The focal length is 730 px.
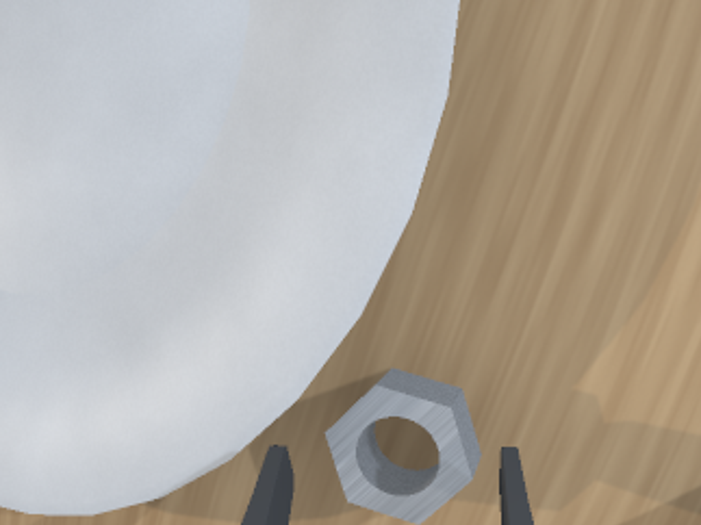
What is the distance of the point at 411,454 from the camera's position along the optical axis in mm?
149

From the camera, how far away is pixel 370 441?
14.8 centimetres

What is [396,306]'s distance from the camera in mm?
147

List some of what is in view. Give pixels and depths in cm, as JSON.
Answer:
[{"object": "nut", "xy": [387, 478], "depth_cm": 14.3}, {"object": "plate", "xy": [107, 68], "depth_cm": 15.8}]

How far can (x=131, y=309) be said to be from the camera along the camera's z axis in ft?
0.52

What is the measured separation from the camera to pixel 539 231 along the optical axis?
0.14 m
